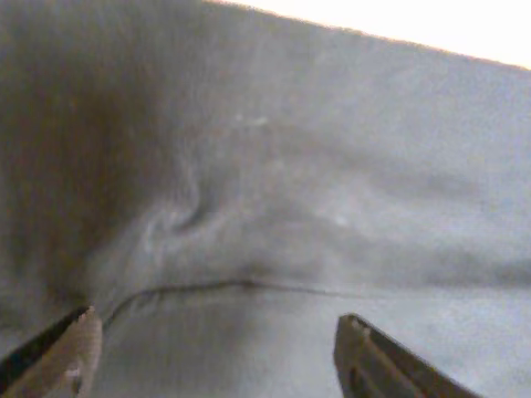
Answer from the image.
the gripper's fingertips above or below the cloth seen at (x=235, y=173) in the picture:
Below.
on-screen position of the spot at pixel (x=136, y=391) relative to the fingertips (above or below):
Below.
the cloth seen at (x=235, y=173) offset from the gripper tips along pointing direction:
50 millimetres.
